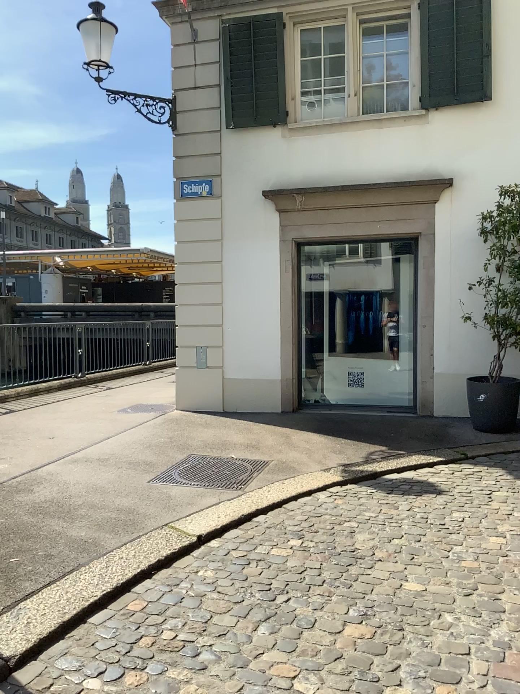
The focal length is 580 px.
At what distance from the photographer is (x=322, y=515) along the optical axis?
401 centimetres

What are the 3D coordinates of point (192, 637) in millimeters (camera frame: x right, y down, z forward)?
(-308, 1307, 2590)

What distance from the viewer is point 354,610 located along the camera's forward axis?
274 centimetres

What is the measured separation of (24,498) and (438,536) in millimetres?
2800

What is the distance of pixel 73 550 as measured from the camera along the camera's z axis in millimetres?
3361

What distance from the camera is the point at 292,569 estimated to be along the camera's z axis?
320 cm

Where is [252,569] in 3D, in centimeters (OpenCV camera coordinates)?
(-5, 125, 322)

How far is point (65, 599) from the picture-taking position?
291 cm

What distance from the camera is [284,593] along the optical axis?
9.62 feet

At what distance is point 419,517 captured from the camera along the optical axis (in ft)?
12.6

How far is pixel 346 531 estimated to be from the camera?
3689mm

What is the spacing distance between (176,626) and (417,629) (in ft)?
3.58

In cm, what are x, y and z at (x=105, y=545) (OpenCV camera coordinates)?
(-92, 119, 344)

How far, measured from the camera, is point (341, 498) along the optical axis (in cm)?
431
